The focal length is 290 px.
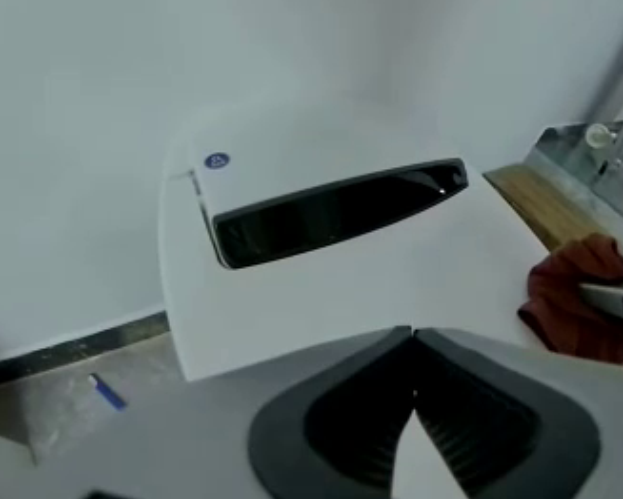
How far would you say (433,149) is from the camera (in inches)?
12.57

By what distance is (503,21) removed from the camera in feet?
1.260

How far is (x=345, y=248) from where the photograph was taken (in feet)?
0.808

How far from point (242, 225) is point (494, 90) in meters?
0.712

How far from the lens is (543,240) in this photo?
0.767 meters

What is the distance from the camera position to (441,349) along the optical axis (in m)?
0.084

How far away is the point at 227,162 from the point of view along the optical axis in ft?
0.837

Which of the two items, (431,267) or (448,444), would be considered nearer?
(448,444)

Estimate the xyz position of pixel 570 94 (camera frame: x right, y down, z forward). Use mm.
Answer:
(1062, -644, 761)

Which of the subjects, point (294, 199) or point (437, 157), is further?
point (437, 157)

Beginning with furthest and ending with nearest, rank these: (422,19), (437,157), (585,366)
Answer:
1. (422,19)
2. (437,157)
3. (585,366)

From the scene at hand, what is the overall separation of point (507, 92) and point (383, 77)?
46.6 centimetres

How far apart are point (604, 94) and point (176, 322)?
2159mm

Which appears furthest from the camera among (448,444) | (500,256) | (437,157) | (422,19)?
(422,19)

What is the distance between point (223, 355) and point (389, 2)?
1.500ft

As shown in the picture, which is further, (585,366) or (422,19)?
(422,19)

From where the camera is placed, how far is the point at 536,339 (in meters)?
0.224

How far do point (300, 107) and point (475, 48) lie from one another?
0.407 m

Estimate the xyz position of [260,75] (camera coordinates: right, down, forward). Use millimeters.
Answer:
(-79, -220, 345)

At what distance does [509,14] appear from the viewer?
1.214 feet

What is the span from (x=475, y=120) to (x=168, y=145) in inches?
27.48

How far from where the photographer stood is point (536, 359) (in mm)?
64

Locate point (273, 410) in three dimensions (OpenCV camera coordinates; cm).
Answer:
(-1.0, 3.6, 6.5)
